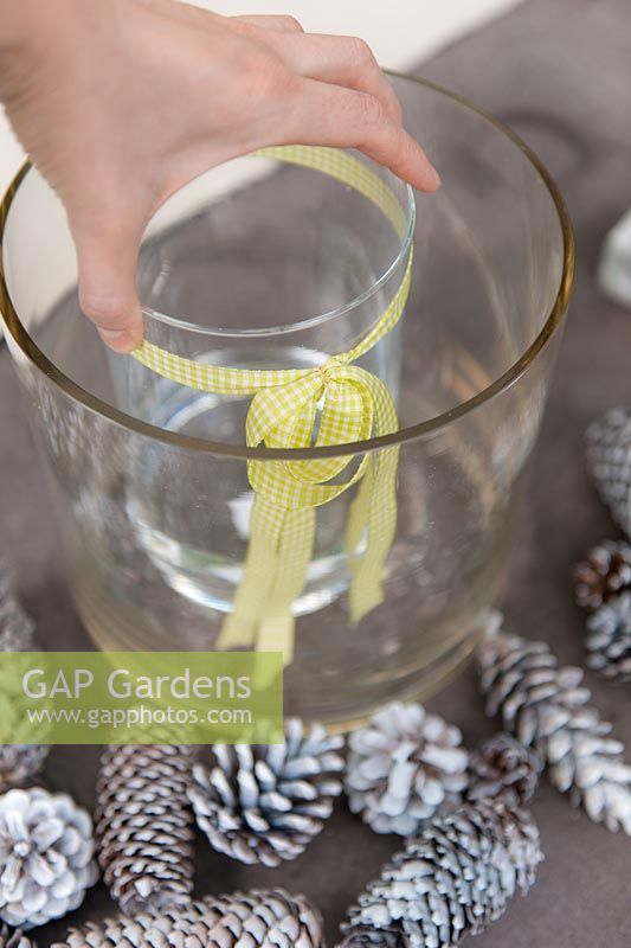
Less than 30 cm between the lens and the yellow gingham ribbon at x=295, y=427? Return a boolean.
false

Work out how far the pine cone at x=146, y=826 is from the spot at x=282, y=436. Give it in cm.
approximately 15 cm

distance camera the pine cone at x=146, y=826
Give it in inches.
approximately 25 in

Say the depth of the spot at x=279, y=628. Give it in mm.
approximately 668 mm

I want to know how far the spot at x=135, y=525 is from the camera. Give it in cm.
approximately 66 cm

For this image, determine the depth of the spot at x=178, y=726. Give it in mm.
approximately 678 mm

